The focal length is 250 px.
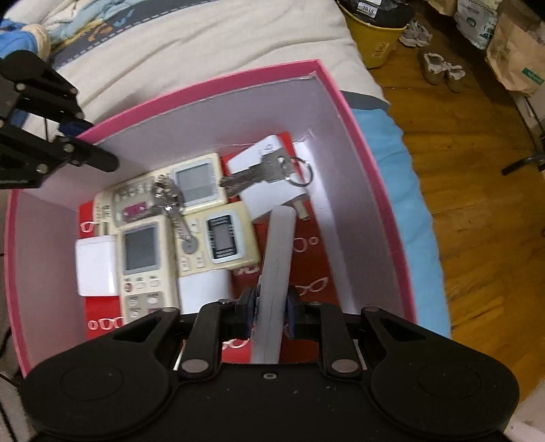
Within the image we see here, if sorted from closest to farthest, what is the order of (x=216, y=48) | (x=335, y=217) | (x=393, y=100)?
(x=335, y=217) < (x=216, y=48) < (x=393, y=100)

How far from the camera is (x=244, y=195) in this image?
0.724 feet

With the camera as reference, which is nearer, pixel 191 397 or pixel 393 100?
pixel 191 397

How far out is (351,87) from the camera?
0.274 meters

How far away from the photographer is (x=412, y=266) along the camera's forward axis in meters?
0.232

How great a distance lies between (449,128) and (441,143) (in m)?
0.100

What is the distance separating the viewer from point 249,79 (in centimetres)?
15.1

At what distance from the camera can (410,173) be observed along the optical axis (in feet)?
0.881

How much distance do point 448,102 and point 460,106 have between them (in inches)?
2.46

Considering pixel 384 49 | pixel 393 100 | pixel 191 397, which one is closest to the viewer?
pixel 191 397

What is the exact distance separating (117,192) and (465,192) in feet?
3.108

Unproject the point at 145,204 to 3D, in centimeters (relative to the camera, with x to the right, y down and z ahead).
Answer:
(-11.7, -3.1, 22.2)

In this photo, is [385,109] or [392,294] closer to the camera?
[392,294]

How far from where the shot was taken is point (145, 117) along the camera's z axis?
0.515ft

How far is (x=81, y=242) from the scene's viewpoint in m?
0.211

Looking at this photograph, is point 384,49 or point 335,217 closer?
point 335,217

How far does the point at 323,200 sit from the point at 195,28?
312mm

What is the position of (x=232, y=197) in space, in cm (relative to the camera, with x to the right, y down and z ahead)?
(-3.3, -3.7, 22.8)

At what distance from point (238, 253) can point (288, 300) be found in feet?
0.338

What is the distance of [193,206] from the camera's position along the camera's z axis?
0.224m

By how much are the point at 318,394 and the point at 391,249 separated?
0.376 ft

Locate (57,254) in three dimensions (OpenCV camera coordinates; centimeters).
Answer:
(-21.8, 1.8, 19.4)

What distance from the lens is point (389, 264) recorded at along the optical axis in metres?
0.145
